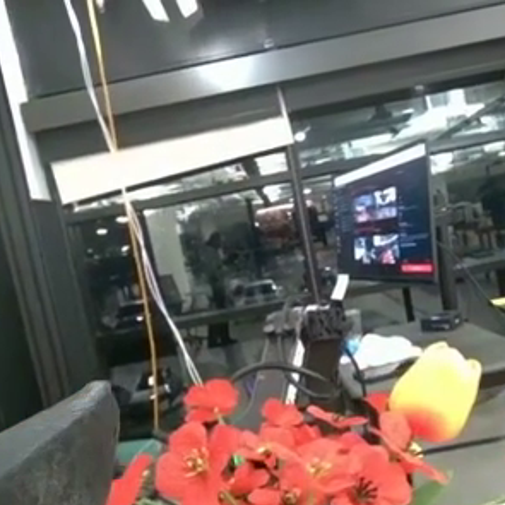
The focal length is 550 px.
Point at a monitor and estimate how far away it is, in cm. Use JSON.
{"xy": [382, 194], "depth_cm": 139.5}
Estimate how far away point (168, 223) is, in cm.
356.8
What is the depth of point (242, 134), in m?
3.487
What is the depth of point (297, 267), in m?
3.630
